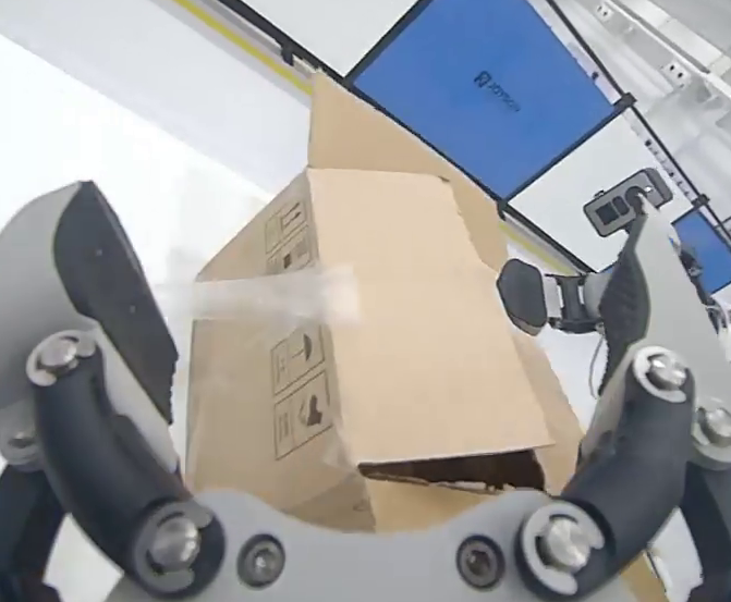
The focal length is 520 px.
Checking: how far is the spot at <165, 173> from the spot at <323, 345>, in metres?
Answer: About 0.32m.
What distance separates the spot at <254, 5> from the camera, in metres?
Answer: About 2.22m.
How far apart, point to point, are the spot at <367, 4> and the spot at <191, 395>, in metres?
Answer: About 2.41m.
What's the depth to the spot at <165, 173>, in metres?
Answer: About 0.52m.
Say whether the spot at <323, 345> is located less than 0.2m from the camera that shot this. Return a boolean.
Answer: False
